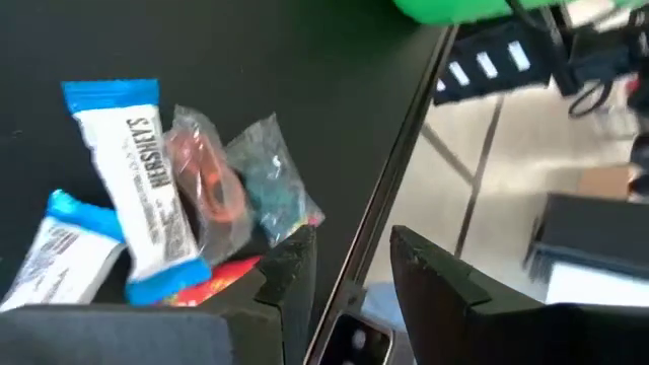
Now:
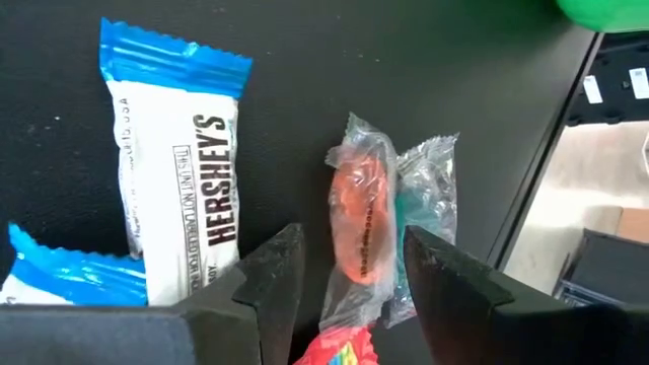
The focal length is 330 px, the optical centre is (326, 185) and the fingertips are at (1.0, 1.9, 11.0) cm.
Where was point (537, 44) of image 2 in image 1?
[392, 43]
